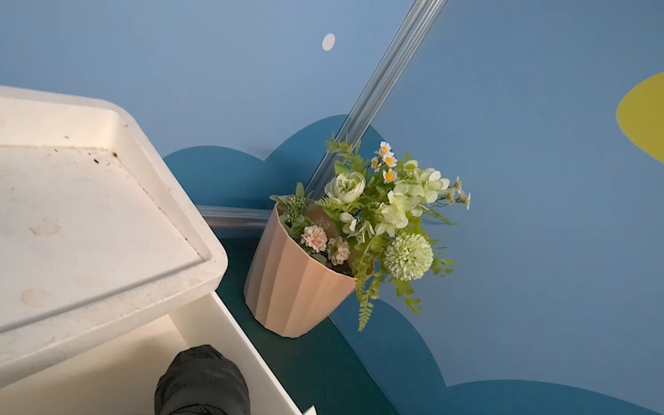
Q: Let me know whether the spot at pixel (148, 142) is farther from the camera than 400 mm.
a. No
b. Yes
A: a.
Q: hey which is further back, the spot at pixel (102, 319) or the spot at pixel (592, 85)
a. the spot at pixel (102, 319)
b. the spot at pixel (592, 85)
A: b.
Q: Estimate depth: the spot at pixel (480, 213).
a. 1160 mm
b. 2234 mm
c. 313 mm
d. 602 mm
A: d.
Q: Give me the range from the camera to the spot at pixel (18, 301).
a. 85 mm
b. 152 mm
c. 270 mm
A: b.
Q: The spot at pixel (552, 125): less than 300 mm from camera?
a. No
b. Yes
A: a.
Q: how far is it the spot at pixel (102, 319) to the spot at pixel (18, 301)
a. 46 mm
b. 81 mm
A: a.
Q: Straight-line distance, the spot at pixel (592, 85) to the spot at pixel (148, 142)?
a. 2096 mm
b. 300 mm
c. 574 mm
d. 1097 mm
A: c.
